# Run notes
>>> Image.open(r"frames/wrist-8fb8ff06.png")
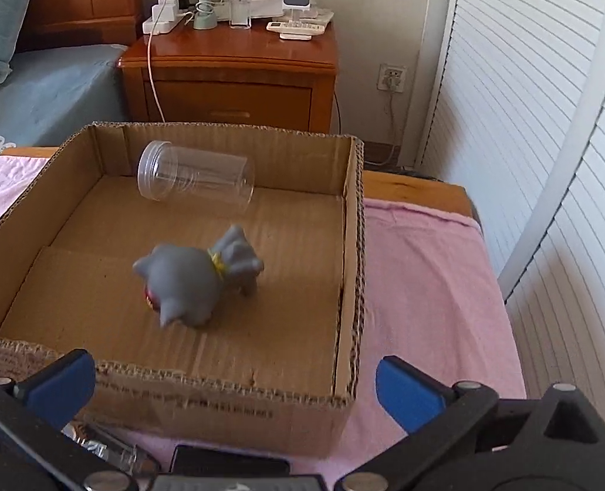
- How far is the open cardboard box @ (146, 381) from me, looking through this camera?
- approx. 18.4 cm
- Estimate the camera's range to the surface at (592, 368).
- approx. 41.2 cm
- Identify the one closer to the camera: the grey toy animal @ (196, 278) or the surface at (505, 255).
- the grey toy animal @ (196, 278)
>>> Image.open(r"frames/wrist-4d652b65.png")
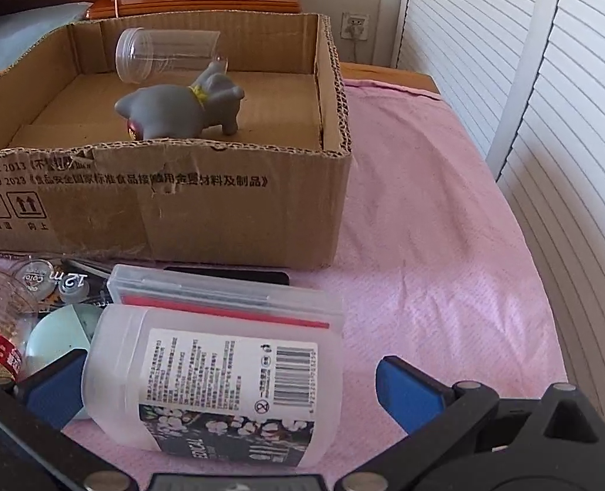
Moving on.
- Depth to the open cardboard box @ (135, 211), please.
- approx. 20.2 cm
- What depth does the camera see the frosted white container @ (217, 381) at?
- approx. 12.7 cm
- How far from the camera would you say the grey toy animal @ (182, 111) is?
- approx. 25.2 cm
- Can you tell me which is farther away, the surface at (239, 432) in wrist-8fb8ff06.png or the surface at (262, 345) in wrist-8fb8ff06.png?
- the surface at (262, 345) in wrist-8fb8ff06.png
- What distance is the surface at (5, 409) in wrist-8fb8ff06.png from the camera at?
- approx. 6.6 cm
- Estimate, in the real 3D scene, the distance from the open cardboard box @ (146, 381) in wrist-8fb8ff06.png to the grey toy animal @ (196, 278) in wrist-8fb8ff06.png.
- approx. 8.7 cm
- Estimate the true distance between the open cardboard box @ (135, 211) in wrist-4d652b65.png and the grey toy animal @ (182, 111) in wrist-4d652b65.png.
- approx. 8.3 cm
